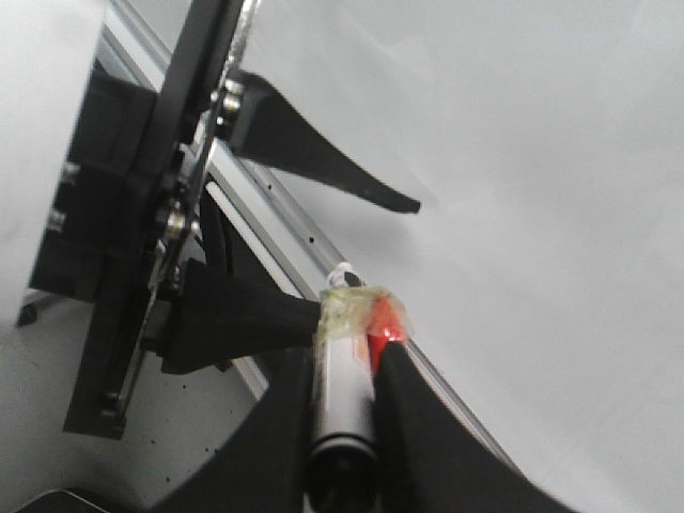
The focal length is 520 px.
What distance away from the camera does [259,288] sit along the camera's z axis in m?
0.18

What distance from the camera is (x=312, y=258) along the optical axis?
0.34m

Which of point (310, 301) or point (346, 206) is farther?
point (346, 206)

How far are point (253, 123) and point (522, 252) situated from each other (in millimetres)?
105

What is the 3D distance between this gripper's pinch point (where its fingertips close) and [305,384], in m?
0.03

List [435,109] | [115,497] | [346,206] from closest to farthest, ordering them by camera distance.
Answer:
[435,109] → [346,206] → [115,497]

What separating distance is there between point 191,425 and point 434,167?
3.306 feet

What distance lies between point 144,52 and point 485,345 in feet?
1.25

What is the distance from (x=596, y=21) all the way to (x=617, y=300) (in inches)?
3.32

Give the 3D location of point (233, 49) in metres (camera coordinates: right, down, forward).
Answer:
(-0.034, -0.060, 0.161)

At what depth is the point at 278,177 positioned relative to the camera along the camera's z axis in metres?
0.32

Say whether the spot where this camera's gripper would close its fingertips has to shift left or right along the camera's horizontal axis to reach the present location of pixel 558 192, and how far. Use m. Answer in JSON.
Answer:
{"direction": "right", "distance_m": 0.069}

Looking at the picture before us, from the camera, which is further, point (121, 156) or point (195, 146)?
point (195, 146)

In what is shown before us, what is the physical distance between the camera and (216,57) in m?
0.15

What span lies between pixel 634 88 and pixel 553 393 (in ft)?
0.36

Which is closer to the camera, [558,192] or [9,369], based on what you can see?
[558,192]

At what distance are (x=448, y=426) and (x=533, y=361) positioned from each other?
131 mm

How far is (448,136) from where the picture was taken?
0.662 feet

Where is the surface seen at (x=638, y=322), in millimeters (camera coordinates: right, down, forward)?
(91, 24, 165)

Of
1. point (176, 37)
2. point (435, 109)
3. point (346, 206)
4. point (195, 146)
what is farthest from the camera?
point (176, 37)

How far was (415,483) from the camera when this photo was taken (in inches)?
2.61

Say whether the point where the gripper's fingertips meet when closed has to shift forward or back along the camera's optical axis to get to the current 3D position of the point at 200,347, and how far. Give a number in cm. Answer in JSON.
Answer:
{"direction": "forward", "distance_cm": 5.6}

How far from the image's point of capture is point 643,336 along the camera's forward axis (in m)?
0.17

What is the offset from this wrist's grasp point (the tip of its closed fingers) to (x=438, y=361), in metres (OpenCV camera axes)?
(0.043, 0.024, 0.133)

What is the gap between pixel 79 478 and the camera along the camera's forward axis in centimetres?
98.5

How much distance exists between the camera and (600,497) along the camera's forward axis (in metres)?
0.20

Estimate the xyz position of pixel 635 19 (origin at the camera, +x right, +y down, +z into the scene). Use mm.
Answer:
(77, -60, 140)
